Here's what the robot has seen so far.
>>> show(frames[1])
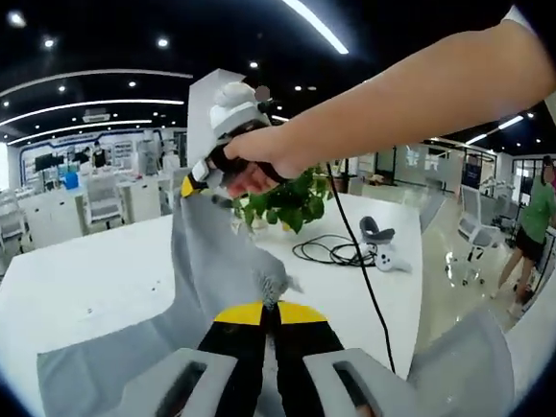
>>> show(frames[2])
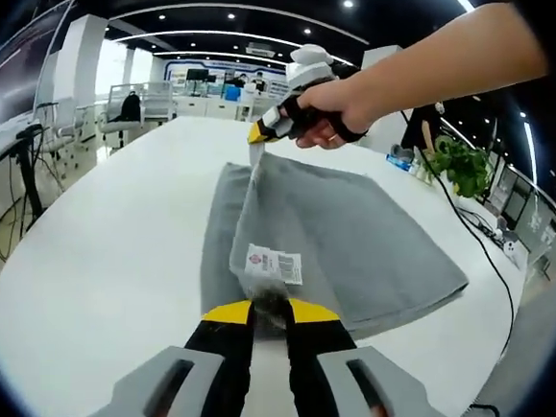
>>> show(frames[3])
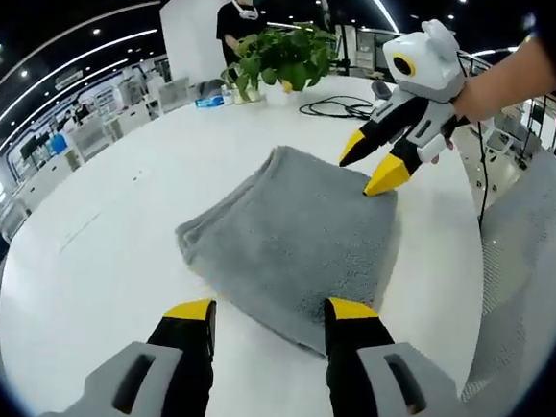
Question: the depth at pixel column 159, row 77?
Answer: 230.7 cm

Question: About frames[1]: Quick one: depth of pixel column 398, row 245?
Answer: 77.2 cm

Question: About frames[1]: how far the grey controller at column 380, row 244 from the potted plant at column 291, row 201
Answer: 41.3 cm

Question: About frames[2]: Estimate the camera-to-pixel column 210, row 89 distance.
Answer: 497.2 cm

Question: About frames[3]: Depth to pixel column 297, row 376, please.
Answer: 11.5 cm

